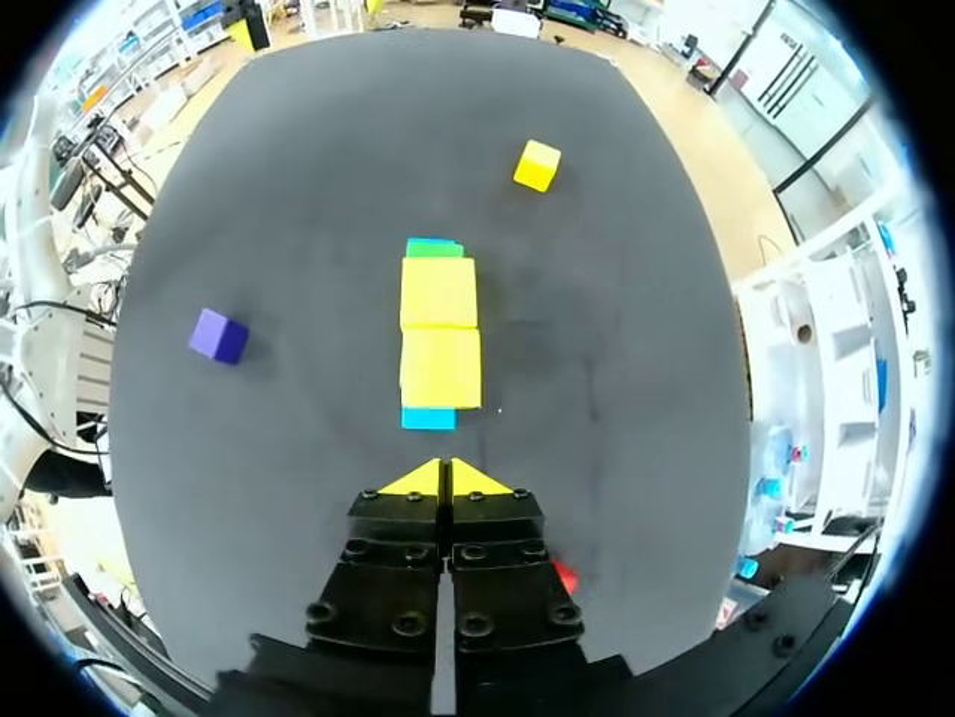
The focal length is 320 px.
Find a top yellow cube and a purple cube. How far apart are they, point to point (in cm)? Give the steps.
Top yellow cube: pixel (439, 287), depth ≈ 12.4 cm
Purple cube: pixel (220, 336), depth ≈ 16.8 cm
Offset across the image ≈ 15.3 cm
Depth offset = 16.8 − 12.4 = 4.4 cm
Straight-line distance = √(offset across the image² + depth offset²) = √(15.3² + 4.4²) = 15.9 cm
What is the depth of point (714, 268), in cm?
25.3
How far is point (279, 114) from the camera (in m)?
0.25
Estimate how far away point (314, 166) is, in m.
0.24
